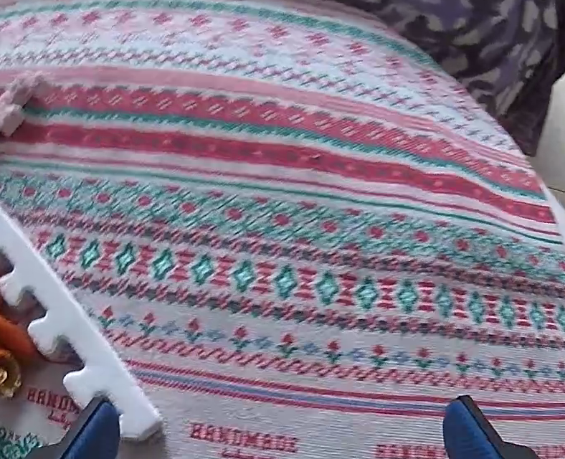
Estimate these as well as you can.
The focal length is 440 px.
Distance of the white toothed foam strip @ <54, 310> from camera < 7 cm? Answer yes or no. no
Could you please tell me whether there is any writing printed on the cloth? Yes, there is writing printed on the cloth.
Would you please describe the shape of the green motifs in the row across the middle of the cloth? The green motifs in that row are diamond-shaped.
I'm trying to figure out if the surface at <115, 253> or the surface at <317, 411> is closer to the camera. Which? The surface at <317, 411> is in front.
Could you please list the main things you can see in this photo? Patterned tablecloth, white notched strip, orange object, gold-coloured item, pale pink object, dark patterned fabric, blue gripper tips
